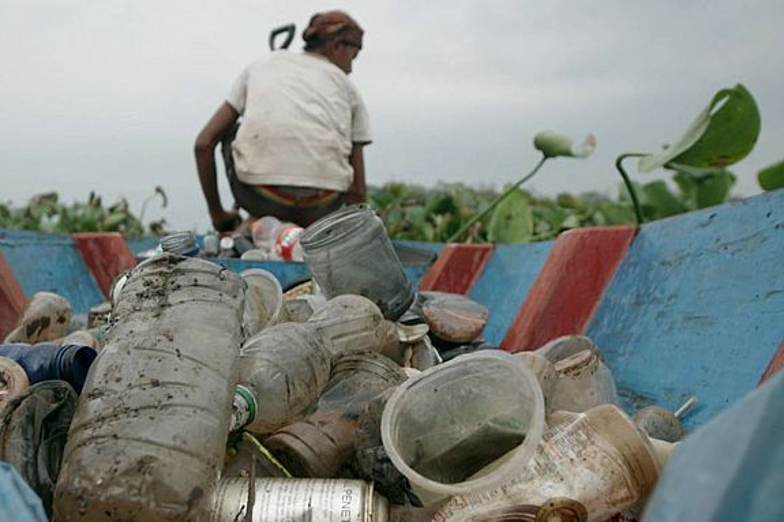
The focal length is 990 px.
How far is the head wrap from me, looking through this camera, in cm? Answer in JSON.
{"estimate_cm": 378}
